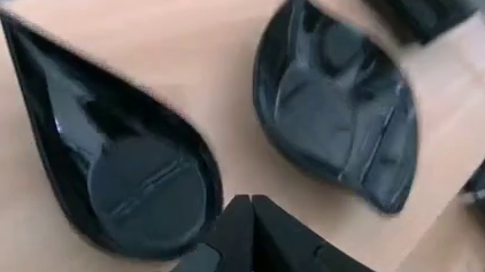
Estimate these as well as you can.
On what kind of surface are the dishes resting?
The dishes are resting on a pale, light-toned surface.

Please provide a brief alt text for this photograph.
Glossy black dishes with pointed ends lie on a pale surface, with dark gripper parts at the bottom edge.

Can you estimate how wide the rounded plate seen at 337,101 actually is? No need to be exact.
Probably around 84 millimetres.

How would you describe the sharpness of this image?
The image is rather soft and blurry, with little fine detail visible.

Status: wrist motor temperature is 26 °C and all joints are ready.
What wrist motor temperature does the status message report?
The status message reports a wrist motor temperature of 26 °C.

